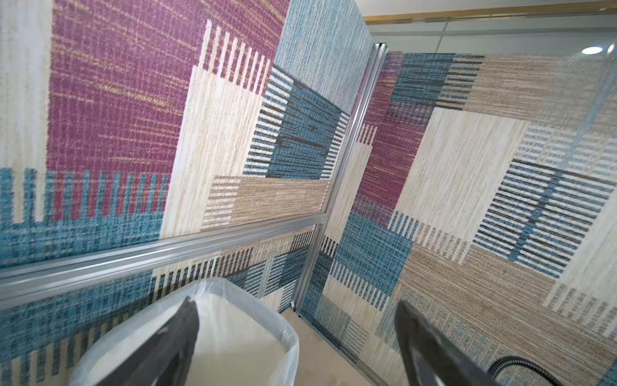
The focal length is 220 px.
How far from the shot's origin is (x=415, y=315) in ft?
0.266

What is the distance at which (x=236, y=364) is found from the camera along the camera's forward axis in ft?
1.393

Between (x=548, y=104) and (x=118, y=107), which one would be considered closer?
(x=118, y=107)

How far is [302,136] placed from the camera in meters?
0.559

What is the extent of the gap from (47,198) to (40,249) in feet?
0.213

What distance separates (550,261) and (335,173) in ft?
1.812

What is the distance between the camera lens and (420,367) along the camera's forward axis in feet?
0.262

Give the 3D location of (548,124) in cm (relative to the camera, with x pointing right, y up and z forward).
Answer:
(56.0, 12.8, 47.8)

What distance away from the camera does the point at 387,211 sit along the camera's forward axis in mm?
688

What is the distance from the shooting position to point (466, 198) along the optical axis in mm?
566

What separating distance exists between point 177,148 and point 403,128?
2.020ft

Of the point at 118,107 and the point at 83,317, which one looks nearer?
the point at 118,107

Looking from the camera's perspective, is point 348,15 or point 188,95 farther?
point 348,15

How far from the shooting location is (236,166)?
434 mm

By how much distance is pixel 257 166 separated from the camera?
47.8 centimetres

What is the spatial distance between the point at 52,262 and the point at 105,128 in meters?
0.164

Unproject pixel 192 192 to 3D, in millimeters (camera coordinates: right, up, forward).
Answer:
(-184, -11, 385)

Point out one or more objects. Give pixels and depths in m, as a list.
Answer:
- bin [234, 288]: 0.430 m
